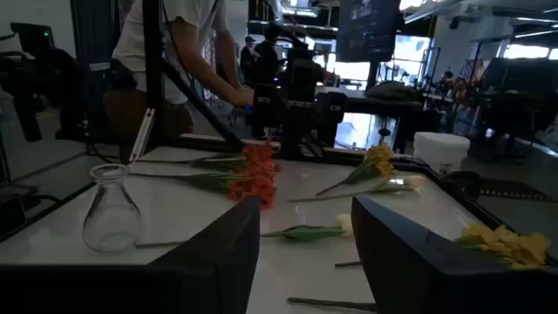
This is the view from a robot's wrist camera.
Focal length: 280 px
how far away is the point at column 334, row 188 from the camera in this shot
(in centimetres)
About 61.0 cm

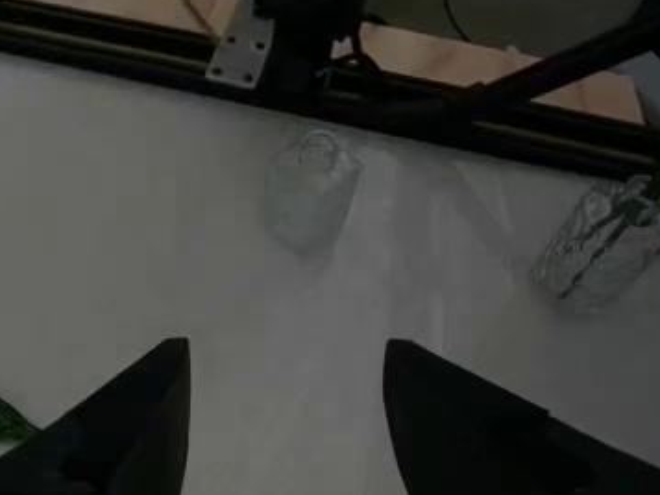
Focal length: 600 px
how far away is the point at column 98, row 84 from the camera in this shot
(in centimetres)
About 56.4 cm

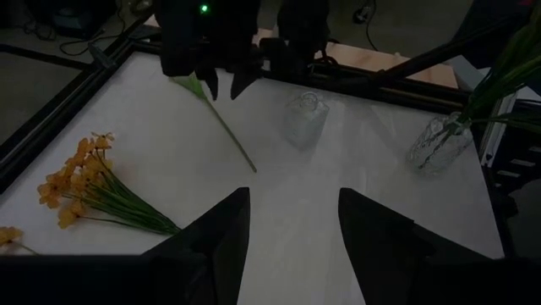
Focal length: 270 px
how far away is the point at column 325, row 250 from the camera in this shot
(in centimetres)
About 37.7 cm

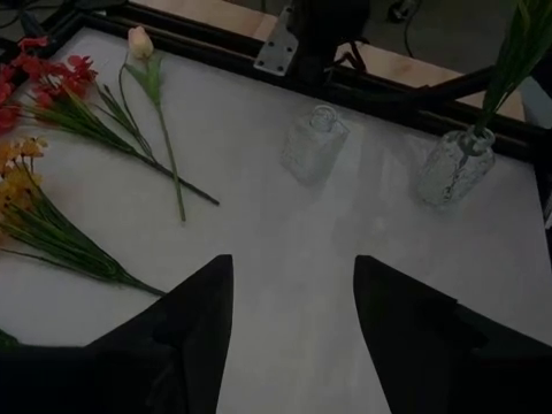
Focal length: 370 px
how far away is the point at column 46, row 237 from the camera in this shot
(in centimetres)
About 35.8 cm

